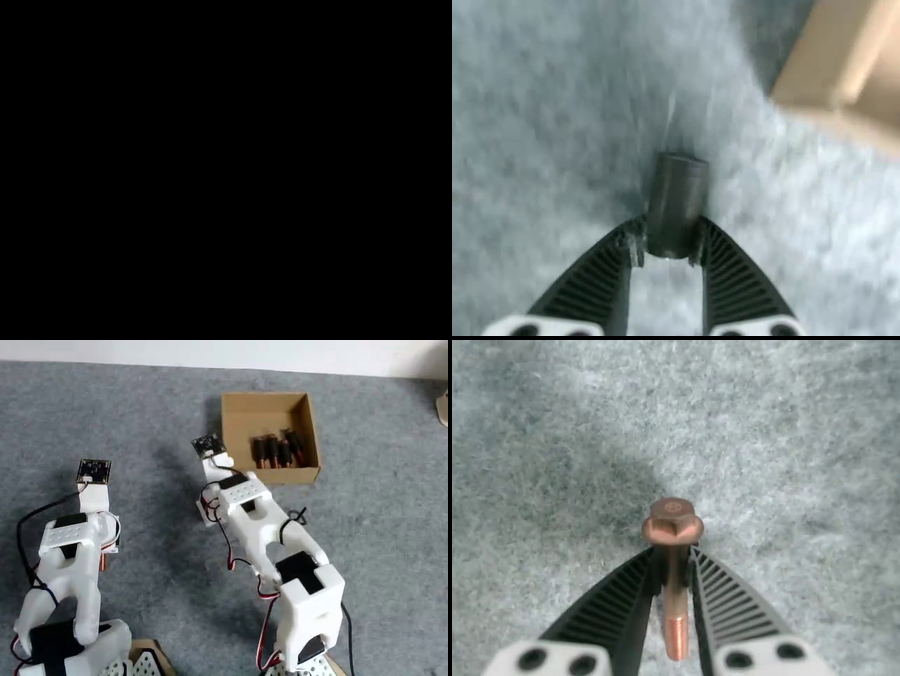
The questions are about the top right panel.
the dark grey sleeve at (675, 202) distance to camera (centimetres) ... 10.6
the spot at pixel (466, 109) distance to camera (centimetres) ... 10.9
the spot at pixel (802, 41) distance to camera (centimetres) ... 9.9
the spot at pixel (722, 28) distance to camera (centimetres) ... 10.1
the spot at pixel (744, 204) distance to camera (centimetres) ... 11.3
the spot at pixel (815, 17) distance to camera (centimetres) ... 9.7
